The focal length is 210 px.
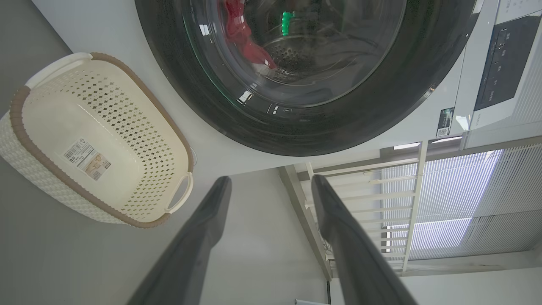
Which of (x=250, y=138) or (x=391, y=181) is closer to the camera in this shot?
(x=250, y=138)

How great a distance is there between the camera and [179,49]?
1.092 feet

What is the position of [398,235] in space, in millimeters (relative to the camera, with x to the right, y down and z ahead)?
(1357, 774, 2178)

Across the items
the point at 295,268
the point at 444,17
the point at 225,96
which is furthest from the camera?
the point at 295,268

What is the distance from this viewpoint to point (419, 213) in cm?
194.7

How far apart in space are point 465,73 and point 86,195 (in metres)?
0.62

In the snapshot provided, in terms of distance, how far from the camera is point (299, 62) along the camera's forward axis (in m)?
0.42

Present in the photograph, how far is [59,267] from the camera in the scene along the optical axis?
327 millimetres

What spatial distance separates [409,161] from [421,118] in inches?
55.08

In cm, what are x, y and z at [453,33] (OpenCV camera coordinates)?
(24.7, -17.8, 26.5)

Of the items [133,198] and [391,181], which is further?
[391,181]

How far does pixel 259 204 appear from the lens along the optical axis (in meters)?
1.19

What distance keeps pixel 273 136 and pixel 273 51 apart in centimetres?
17.6

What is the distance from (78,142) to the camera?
394 mm

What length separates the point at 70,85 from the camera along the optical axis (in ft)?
1.17

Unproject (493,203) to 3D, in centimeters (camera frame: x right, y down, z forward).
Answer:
(199.9, 36.4, 176.8)

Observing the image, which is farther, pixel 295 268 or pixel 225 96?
pixel 295 268

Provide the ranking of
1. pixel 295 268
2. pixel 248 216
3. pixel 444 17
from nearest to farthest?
pixel 444 17 < pixel 248 216 < pixel 295 268

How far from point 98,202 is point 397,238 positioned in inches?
101.46

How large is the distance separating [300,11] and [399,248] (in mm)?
2739

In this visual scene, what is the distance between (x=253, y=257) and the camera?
1.00 metres

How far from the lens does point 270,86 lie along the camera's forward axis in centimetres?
42.5

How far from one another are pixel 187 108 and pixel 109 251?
33.8 cm
